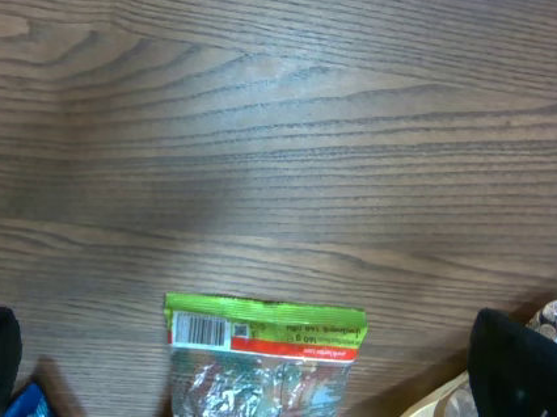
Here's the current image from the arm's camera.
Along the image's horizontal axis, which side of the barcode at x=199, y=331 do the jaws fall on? right
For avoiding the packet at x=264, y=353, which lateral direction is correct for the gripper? left
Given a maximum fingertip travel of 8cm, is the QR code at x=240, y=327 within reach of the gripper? no
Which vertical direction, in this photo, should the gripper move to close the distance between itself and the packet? down
